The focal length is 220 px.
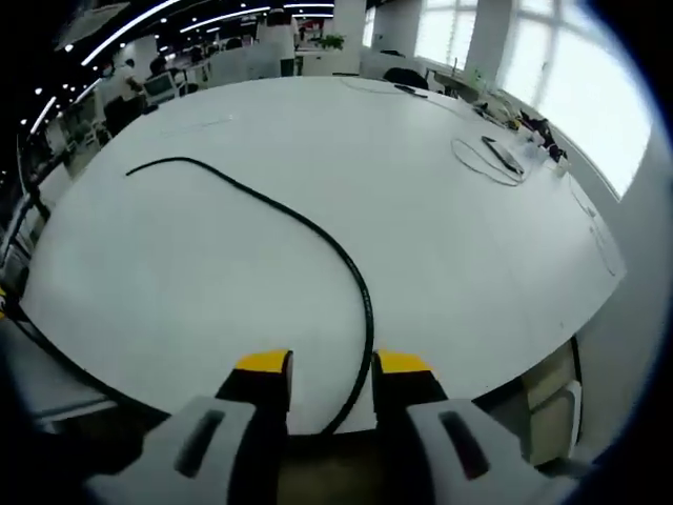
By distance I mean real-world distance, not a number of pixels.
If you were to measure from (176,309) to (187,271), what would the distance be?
4.3cm

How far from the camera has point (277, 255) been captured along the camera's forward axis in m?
0.216

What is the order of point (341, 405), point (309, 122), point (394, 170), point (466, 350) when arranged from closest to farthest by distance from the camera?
point (341, 405), point (466, 350), point (394, 170), point (309, 122)

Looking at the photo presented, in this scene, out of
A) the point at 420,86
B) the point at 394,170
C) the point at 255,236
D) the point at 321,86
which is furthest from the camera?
the point at 420,86

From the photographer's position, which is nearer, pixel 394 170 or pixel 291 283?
pixel 291 283

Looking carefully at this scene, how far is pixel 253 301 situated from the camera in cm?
18.5

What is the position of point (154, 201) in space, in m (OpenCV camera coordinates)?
(-0.285, -0.084, 0.253)

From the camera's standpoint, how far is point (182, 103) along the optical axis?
0.601 meters

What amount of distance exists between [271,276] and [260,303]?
0.096 feet

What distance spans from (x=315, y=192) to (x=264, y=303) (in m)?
0.156

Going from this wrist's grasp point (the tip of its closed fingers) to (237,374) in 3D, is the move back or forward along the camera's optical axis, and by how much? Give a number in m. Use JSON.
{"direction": "back", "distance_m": 0.050}

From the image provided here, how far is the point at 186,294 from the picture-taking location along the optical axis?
181 mm

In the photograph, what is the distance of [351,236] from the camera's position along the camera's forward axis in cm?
23.6

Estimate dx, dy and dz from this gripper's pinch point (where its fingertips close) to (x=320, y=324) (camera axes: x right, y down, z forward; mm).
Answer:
(-18, -4, 54)

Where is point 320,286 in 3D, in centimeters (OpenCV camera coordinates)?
(-1.5, 2.8, 20.0)

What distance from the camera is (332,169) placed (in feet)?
1.001

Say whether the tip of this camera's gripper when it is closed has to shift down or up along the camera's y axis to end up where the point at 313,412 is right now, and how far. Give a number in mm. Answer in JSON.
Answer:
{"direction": "down", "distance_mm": 58}

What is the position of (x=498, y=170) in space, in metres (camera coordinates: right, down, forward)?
(0.379, -0.197, 0.390)

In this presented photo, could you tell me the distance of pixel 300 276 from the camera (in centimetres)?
20.4

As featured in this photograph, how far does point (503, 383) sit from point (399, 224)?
0.216 metres

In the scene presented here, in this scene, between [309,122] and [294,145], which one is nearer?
[294,145]

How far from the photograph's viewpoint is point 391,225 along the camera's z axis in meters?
0.250

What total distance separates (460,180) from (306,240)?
29.0 cm

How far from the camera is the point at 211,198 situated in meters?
0.259

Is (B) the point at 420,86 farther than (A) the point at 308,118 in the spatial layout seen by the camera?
Yes

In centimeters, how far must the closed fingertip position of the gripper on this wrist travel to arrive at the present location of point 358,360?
4.7

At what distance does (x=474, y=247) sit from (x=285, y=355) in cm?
25.4
